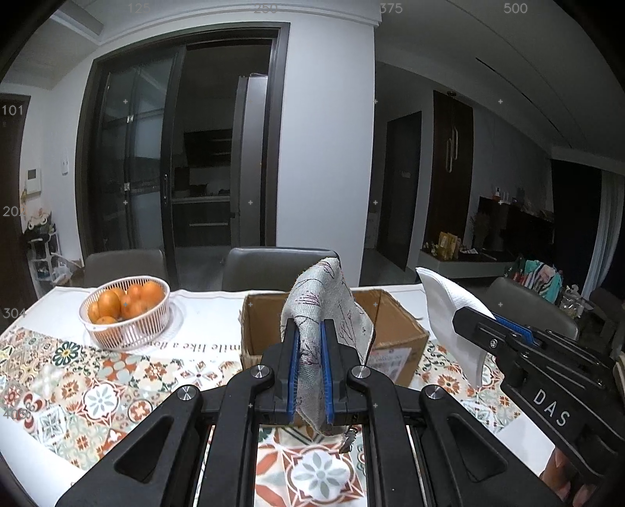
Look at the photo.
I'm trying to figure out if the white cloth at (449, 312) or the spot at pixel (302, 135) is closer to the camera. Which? The white cloth at (449, 312).
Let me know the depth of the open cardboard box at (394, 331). Approx. 0.4 metres.
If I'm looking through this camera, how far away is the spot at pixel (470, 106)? Approx. 2.0 metres.
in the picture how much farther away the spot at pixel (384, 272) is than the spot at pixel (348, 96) Approx. 1.6 metres.
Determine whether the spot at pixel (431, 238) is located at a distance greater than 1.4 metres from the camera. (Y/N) Y.
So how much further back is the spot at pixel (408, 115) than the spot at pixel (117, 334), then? Approx. 2.2 metres.
